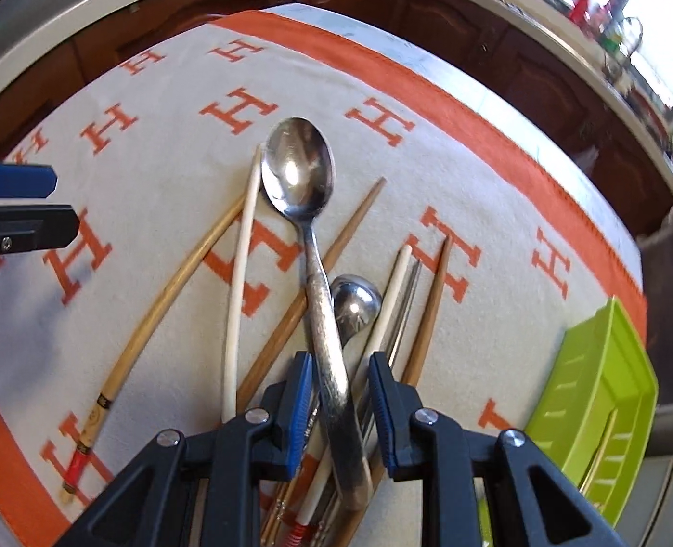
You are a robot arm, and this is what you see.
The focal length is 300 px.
How far is the spot at (405, 72) from where the picture was taken (millimeters)?
251 millimetres

what is distance of the spot at (501, 211) to the camera
Use millimeters.
193 millimetres

Can you tell if the spot at (323, 55) is more than 100 millimetres away from the camera?
Yes

Quick one: depth of the spot at (373, 221) (millimeters)?
165 millimetres

